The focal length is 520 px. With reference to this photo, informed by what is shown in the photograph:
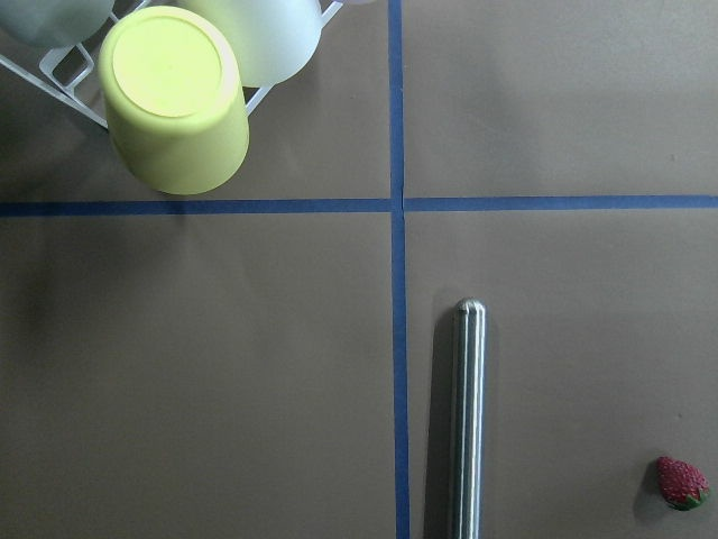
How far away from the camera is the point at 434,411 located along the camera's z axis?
37.6 centimetres

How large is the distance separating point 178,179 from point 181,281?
12.1 cm

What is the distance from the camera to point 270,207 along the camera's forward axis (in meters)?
0.38

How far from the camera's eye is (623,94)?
15.04 inches

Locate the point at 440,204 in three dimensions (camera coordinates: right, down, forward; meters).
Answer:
(0.059, -0.049, 0.379)

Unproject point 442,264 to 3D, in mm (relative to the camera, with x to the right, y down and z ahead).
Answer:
(60, -6, 377)

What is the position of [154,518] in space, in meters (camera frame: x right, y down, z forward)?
(-0.146, 0.174, 0.370)

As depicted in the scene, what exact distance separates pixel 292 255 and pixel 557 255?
19.2 cm

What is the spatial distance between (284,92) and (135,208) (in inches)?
5.30

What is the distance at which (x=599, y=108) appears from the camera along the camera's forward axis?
1.252 feet

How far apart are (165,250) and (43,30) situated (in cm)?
15.0

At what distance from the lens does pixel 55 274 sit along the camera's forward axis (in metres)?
0.37

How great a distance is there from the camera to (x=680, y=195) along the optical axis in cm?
38.3

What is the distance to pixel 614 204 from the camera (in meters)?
0.38

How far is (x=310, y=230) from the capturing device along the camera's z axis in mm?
375

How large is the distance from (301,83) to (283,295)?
6.02 inches

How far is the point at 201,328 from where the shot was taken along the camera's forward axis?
372 mm

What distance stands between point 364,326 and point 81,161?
0.23 meters
